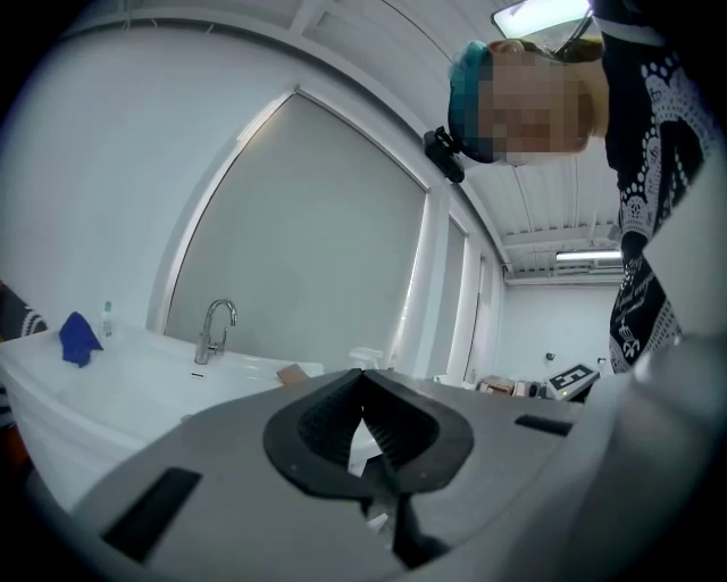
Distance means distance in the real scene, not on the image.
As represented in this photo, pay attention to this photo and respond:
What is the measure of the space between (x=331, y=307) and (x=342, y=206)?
68.2 cm

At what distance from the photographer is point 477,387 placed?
84.75 inches

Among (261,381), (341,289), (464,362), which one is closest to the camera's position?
(261,381)

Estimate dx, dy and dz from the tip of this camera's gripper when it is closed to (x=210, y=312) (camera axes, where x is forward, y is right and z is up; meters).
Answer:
(0.367, -0.525, -0.032)

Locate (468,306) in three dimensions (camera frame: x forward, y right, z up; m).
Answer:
(2.048, 1.426, -0.253)

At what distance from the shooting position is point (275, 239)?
33.50 inches

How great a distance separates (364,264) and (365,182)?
657mm

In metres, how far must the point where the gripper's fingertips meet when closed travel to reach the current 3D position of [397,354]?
1.441

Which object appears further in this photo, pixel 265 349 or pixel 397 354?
pixel 397 354

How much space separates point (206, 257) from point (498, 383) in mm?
3476

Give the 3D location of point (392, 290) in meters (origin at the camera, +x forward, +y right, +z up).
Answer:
(1.384, 0.257, -0.025)

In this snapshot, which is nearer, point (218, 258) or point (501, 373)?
point (218, 258)

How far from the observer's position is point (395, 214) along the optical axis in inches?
55.84

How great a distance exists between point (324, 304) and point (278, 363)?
0.451 meters

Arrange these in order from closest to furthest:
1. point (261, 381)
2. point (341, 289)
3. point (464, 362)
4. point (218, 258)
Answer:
point (261, 381) < point (218, 258) < point (341, 289) < point (464, 362)

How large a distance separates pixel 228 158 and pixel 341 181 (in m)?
0.723

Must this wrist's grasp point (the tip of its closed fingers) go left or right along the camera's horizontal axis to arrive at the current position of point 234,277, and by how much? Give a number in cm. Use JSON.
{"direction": "left", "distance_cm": 62.6}

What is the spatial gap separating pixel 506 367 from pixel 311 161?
4.632m

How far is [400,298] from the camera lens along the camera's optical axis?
1.448m

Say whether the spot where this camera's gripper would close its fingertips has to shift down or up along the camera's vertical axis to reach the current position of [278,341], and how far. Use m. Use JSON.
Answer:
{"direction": "down", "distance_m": 0.242}

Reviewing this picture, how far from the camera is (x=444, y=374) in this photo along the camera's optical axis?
1887mm

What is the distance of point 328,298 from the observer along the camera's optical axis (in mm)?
1044

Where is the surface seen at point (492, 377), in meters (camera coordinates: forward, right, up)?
(2.275, 2.217, -1.532)

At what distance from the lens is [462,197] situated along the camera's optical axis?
6.327ft

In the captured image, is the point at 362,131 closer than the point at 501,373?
Yes

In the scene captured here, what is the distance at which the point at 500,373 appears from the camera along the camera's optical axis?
2.835 metres

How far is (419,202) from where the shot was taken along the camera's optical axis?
1.658m
